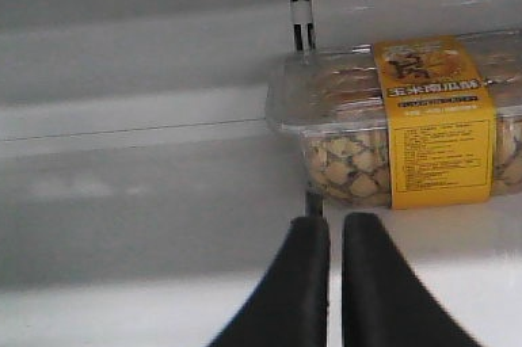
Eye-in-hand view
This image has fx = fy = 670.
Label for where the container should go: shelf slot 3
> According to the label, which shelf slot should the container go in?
The container should go in shelf slot 3.
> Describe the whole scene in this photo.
A clear plastic container of small, light brown pieces of food sits on the right side of a pale shelf, with a yellow-orange label wrapped around it. Dark gripper fingers reach up from the bottom of the view. The rest of the shelf to the left looks empty.
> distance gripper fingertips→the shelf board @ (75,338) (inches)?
14.2
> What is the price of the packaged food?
Can't tell from the photo.
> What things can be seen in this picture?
A clear food container with a yellow-orange label, a pale shelf, and dark gripper fingers.
